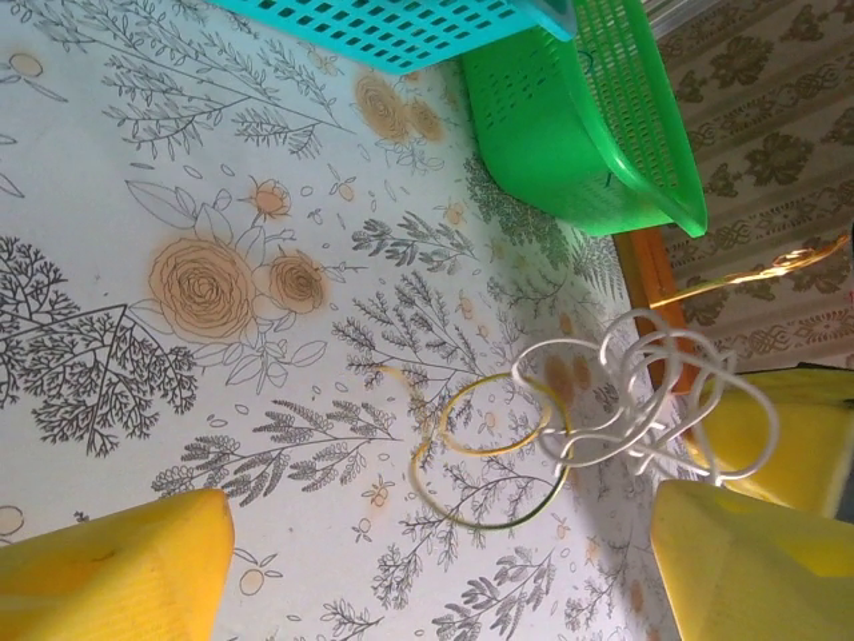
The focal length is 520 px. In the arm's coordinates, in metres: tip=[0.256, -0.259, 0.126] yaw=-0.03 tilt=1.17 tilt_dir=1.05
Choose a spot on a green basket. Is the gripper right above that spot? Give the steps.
Green basket: pixel (582, 139)
Going straight down, the gripper lands at: (174, 549)
Offset right in the image ≈ 0.153 m
Offset up in the image ≈ 0.231 m
Image right, in the arm's axes = (cos(yaw), sin(yaw)) = (cos(-0.03), sin(-0.03)) = (1.000, -0.030)
Image up, in the arm's axes = (-sin(yaw), cos(yaw)) = (0.030, 1.000)
Move = offset right * image right + offset up * image up = 0.153 * (1.000, -0.030) + 0.231 * (0.030, 1.000) = (0.160, 0.226) m
Goal = tip + move = (0.256, -0.259) + (0.160, 0.226) = (0.416, -0.033) m
Distance to move = sqrt(0.160^2 + 0.226^2) = 0.277 m
Lined up (within 0.02 m)? 0.277 >= 0.02, so no
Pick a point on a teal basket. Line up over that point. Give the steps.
Teal basket: pixel (395, 36)
Going straight down, the gripper lands at: (174, 549)
Offset right in the image ≈ 0.038 m
Offset up in the image ≈ 0.247 m
Image right, in the arm's axes = (cos(yaw), sin(yaw)) = (cos(-0.03), sin(-0.03)) = (1.000, -0.030)
Image up, in the arm's axes = (-sin(yaw), cos(yaw)) = (0.030, 1.000)
Move = offset right * image right + offset up * image up = 0.038 * (1.000, -0.030) + 0.247 * (0.030, 1.000) = (0.045, 0.246) m
Goal = tip + move = (0.256, -0.259) + (0.045, 0.246) = (0.301, -0.013) m
Distance to move = sqrt(0.045^2 + 0.246^2) = 0.250 m
Lined up before the move (within 0.02 m)? 0.250 >= 0.02, so no
